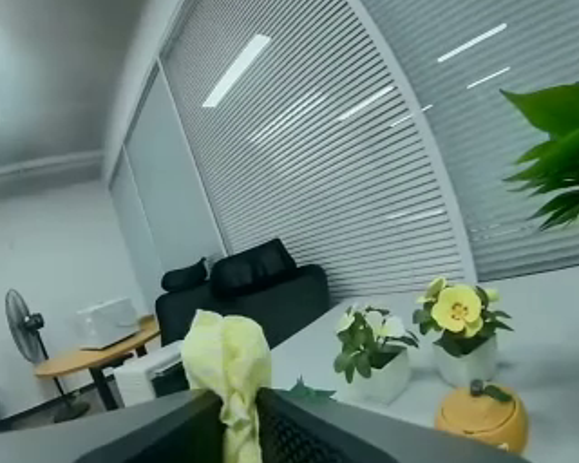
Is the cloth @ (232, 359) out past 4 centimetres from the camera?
Yes
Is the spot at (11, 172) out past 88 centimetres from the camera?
Yes
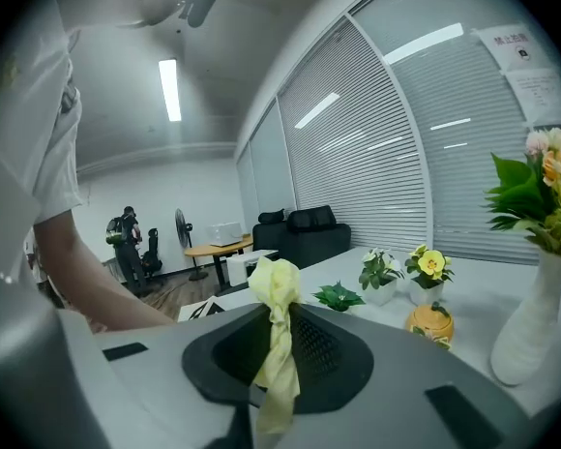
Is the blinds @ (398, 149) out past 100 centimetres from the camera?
No
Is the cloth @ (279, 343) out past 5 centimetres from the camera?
Yes
